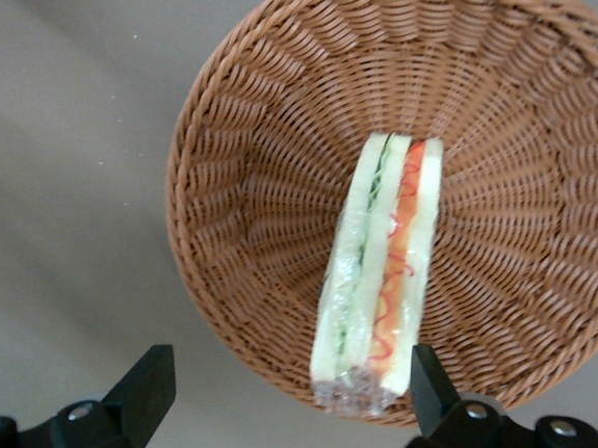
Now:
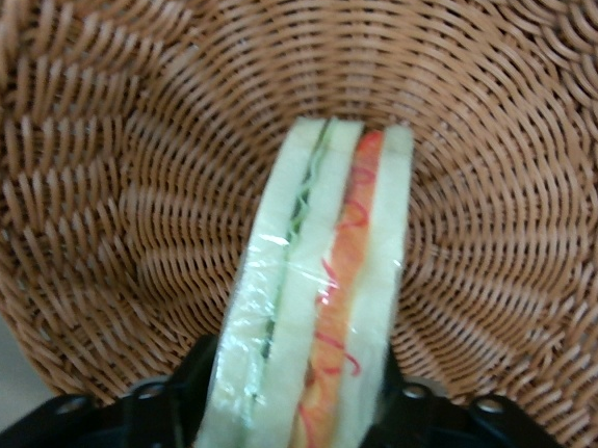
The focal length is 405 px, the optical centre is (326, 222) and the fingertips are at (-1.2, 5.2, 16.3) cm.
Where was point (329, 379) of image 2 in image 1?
[397, 277]
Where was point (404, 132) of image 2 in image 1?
[437, 143]
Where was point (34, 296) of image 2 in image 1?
[194, 242]
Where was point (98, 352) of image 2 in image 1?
[225, 286]
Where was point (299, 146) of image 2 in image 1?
[372, 149]
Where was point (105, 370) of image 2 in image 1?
[230, 298]
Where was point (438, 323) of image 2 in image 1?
[455, 274]
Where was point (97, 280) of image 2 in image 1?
[226, 237]
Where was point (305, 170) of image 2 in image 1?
[377, 164]
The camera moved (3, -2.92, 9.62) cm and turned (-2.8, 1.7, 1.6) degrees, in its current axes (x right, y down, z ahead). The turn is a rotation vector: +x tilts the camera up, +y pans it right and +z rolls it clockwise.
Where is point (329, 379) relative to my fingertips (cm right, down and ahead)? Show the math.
Same point in image 1: (397, 277)
Lens distortion: small
Without the rotation = (397, 277) rotated by (2.8, -1.7, -1.6) degrees = (386, 255)
Disparity in y = 255 - 379 = -124 px
Pixels from centre = 255 - 222 = 33 px
Depth = (focal length × move down - pixels from centre × move ahead) / disparity = (405 × (-2.92) - 33 × 9.62) / (-124) = (-1182.6 - 317.46) / (-124) = -1500.06 / (-124) = 12.1 cm
Right of the camera = (x - centre x) × depth / focal length = (329 - 326) × 12.1 / 405 = 0.1 cm
Down from the camera = (y - centre y) × depth / focal length = (379 - 222) × 12.1 / 405 = 4.7 cm
Offset = (right, down, depth) - fingertips = (0.1, 4.7, 12.1) - (-1.2, 5.2, 16.3) = (1.3, -0.5, -4.2) cm
Is that point where the fingertips would close? maybe
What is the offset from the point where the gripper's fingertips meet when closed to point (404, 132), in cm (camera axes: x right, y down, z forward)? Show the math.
Same point in image 1: (437, 143)
Lens distortion: small
Without the rotation = (437, 143) rotated by (2.8, -1.7, -1.6) degrees = (423, 120)
Disparity in x = 423 - 404 = 19 px
Pixels from centre = 423 - 326 = 97 px
Depth = (focal length × move right - pixels from centre × move ahead) / disparity = (405 × 3 - 97 × 9.62) / 19 = (1215 - 933.14) / 19 = 281.86 / 19 = 14.8 cm
Right of the camera = (x - centre x) × depth / focal length = (404 - 326) × 14.8 / 405 = 2.9 cm
Down from the camera = (y - centre y) × depth / focal length = (132 - 222) × 14.8 / 405 = -3.3 cm
Offset = (right, down, depth) - fingertips = (2.9, -3.3, 14.8) - (-1.2, 5.2, 16.3) = (4.1, -8.5, -1.5) cm
Is that point where the fingertips would close? no
